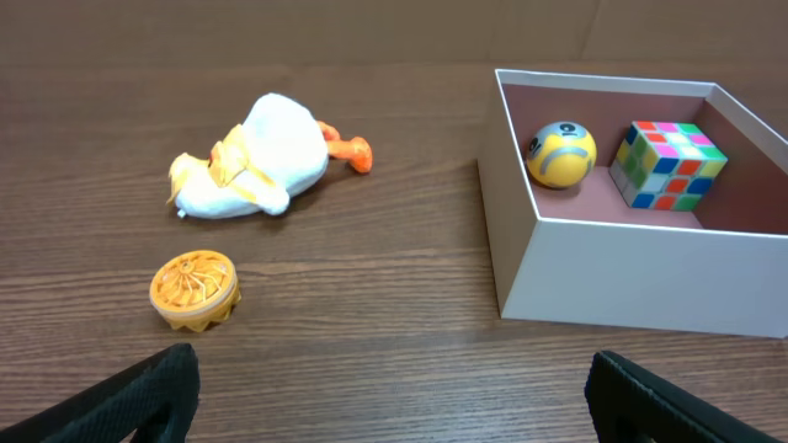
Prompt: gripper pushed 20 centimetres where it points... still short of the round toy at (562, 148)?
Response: yes

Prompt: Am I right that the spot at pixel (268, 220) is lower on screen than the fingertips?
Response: No.

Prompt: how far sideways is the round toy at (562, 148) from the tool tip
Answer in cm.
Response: Just about 13.9 centimetres right.

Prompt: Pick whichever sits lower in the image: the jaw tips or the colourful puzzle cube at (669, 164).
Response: The jaw tips are lower in the image.

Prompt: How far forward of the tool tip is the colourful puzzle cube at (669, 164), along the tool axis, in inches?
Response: Around 9.5 inches to go.

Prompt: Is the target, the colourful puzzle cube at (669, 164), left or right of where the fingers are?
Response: Right!

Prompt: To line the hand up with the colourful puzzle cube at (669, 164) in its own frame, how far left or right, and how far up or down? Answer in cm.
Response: You'd move 22.3 centimetres right and 2.7 centimetres down.

